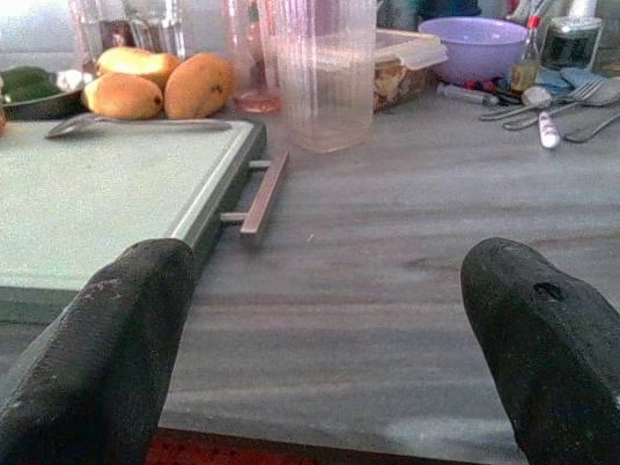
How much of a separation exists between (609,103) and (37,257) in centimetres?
57.8

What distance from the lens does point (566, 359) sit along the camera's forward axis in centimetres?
6.6

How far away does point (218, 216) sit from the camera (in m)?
0.322

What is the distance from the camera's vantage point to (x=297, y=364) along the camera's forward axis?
225 mm

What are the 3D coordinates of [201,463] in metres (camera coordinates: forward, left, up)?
(0.460, 0.108, -0.230)

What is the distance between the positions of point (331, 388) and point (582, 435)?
0.158 meters

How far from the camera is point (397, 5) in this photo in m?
0.716

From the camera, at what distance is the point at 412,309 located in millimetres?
255

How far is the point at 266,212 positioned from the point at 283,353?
0.396 ft

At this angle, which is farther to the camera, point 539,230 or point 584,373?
point 539,230

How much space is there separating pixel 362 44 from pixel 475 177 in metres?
0.151

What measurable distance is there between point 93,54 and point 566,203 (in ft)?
2.391

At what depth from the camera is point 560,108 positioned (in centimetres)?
51.3

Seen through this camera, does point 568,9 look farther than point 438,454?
Yes

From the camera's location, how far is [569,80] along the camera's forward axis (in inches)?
23.08

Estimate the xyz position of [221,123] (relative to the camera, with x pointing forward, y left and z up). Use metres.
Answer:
(0.457, 0.087, 0.107)

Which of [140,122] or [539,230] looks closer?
[539,230]

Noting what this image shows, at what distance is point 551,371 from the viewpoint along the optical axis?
6.9 cm

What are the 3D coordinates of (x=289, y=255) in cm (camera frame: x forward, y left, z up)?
(30.2, 1.3, -1.4)

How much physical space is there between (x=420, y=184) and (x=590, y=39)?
17.00 inches

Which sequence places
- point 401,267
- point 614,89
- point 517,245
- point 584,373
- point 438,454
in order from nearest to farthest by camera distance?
point 584,373, point 517,245, point 438,454, point 401,267, point 614,89

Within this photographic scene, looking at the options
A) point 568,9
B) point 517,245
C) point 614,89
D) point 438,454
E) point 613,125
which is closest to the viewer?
point 517,245

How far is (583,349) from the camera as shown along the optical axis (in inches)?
2.51
